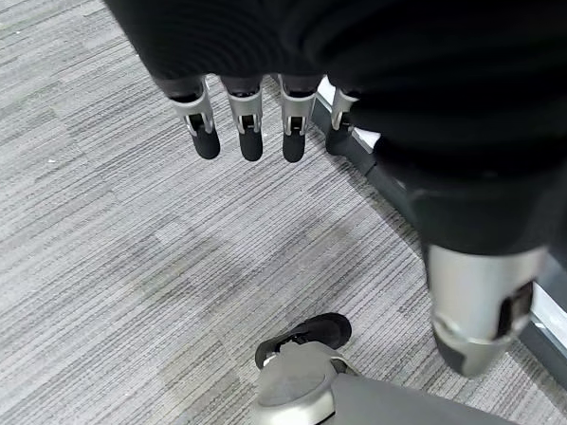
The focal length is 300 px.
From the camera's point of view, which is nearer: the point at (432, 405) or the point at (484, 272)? point at (484, 272)
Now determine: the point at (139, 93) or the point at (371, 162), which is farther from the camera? point at (139, 93)
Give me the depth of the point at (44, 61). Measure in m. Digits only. 0.774
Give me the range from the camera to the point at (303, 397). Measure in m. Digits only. 0.241
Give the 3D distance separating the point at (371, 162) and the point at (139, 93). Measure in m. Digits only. 0.587
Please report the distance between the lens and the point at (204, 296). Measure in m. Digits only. 0.583
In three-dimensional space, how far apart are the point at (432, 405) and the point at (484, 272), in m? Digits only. 0.118
